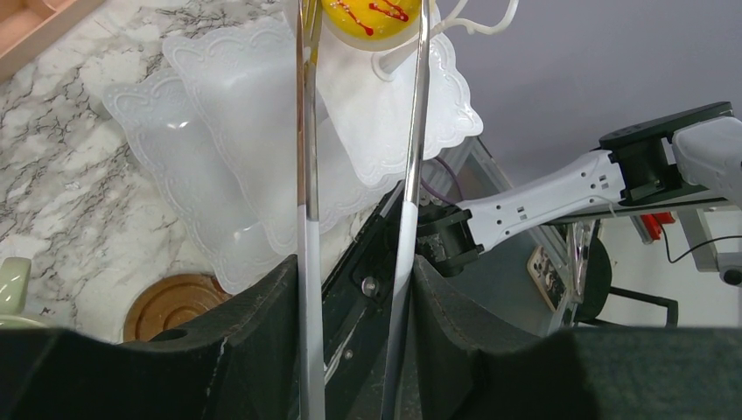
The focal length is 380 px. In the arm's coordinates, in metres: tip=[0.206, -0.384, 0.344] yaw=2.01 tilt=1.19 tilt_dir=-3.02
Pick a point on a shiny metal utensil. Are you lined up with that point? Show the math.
Shiny metal utensil: at (416, 146)
Spot straight below the gripper: (177, 281)
Error right in the image ≈ 0.007 m
Error up in the image ≈ 0.041 m
Image right, in the arm's axes = (cos(yaw), sin(yaw)) = (cos(2.01), sin(2.01)) = (-0.425, 0.905)
Image up, in the arm's axes = (-sin(yaw), cos(yaw)) = (-0.905, -0.425)
Move = error right × image right + error up × image up = 0.007 × (-0.425, 0.905) + 0.041 × (-0.905, -0.425) = (-0.040, -0.011) m
New position = tip + move = (0.206, -0.384) + (-0.040, -0.011) = (0.166, -0.395) m
Length of the move = √((-0.040)² + (-0.011)²) = 0.041 m
Lined up (within 0.02 m)? 0.041 ≥ 0.02, so no
